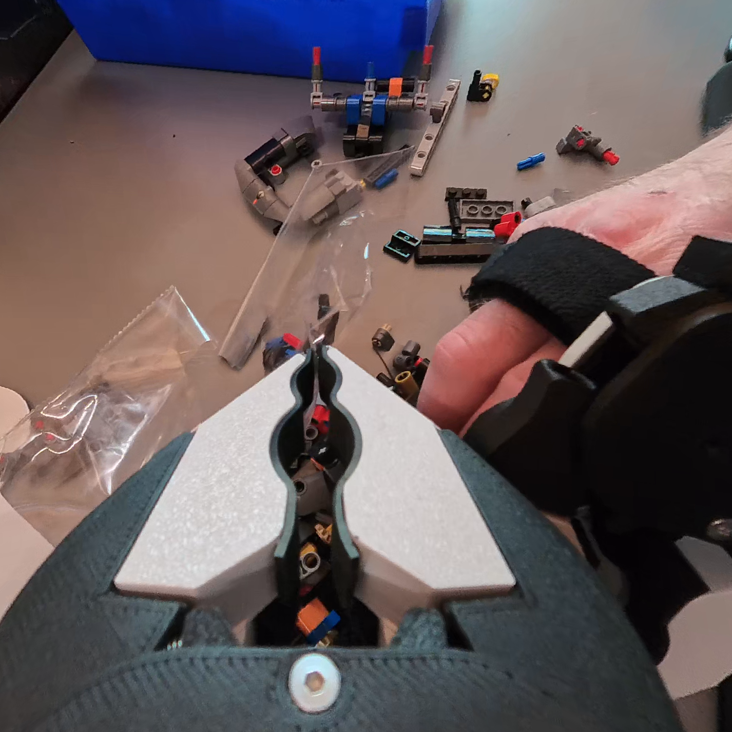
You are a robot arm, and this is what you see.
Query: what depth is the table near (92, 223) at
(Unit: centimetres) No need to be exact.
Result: 27 centimetres.
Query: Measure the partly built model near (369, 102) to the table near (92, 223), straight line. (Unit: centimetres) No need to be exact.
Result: Just about 20 centimetres.
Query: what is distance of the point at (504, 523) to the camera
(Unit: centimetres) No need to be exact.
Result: I'd estimate 8 centimetres.
